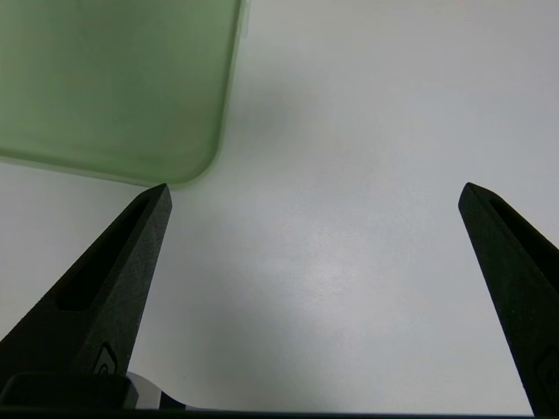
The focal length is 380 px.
**Find the distance between point (462,283) and point (505,268). [cm] No need to be exact.**
Approximately 23 centimeters.

**Taking depth into account, what's the distance between point (152,402) and point (75,100) in cm? No need to be exact.**
Somewhere around 23 centimeters.

**From this vantage point, how far off is the white table near (349,174) in cm? No need to be exact.**
The depth is 28 centimeters.

